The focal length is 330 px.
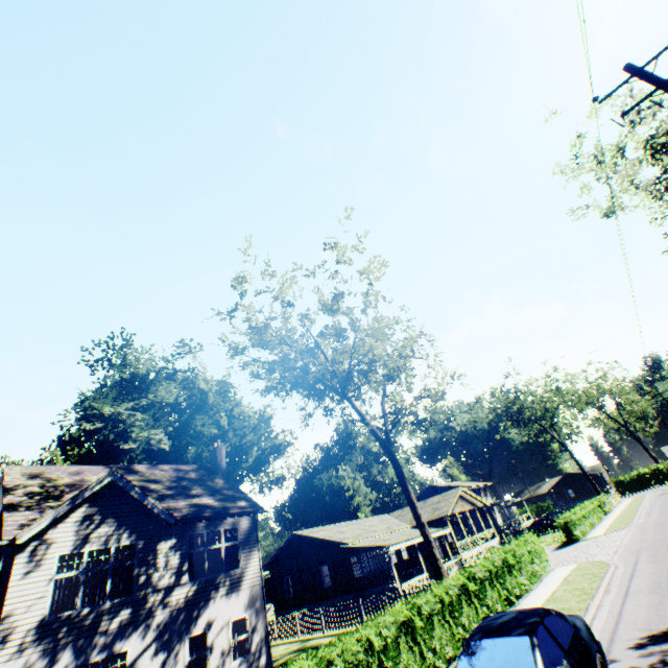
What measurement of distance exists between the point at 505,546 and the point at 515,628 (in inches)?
495

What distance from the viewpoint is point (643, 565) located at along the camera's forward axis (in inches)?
563

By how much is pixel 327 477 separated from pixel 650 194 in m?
62.6

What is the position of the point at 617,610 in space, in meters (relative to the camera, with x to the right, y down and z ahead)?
(8.86, 8.63, 10.45)

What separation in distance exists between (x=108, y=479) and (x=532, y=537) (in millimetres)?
22381

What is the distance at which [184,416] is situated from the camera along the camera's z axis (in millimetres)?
47250

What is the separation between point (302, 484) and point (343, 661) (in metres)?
72.3

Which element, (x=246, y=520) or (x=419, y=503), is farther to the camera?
(x=419, y=503)

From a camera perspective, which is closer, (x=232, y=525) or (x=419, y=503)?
(x=232, y=525)

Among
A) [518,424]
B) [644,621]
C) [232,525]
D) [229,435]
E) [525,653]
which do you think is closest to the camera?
[525,653]

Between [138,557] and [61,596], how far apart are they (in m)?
2.60

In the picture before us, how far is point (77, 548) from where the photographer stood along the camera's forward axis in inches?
516

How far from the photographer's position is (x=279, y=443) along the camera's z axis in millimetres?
55875

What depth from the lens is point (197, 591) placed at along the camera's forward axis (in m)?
15.1

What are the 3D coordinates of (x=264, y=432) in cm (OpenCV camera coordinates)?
(-1153, 1638, 5547)

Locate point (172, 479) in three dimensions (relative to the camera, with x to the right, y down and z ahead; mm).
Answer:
(-9702, 8760, 20094)

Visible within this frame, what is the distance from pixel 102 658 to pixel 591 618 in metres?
16.8

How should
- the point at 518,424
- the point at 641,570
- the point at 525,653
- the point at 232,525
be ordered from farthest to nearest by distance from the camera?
the point at 518,424
the point at 232,525
the point at 641,570
the point at 525,653

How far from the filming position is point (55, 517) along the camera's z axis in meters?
12.8

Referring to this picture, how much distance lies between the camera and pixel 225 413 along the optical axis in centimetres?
5406

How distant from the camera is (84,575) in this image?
42.1ft

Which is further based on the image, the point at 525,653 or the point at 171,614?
the point at 171,614

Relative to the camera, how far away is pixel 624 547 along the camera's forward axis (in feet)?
61.1
